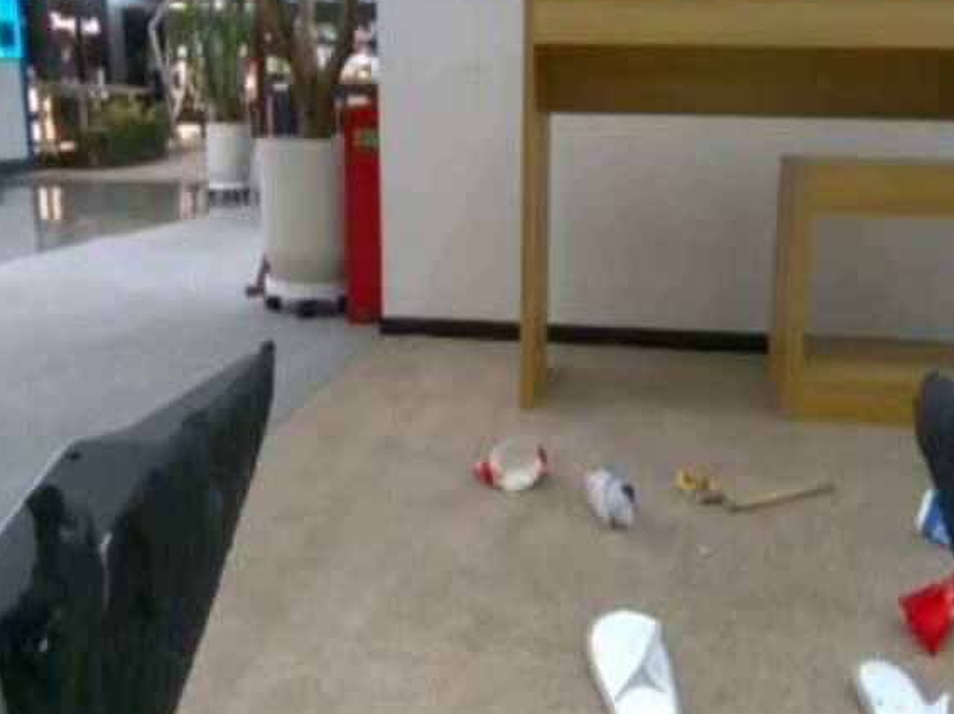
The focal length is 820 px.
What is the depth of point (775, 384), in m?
2.107
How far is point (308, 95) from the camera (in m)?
2.764
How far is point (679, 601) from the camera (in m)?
1.199
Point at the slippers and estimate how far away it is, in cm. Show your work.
Location: (635, 681)
Endpoints: (600, 695), (674, 676)
Size in the image = √((674 - 600)² + (695 - 676)²) = 76 px
True size ≈ 9.4 cm
Distance = focal length × true size / size in the image = 820 × 9.4 / 76 = 101.4 cm
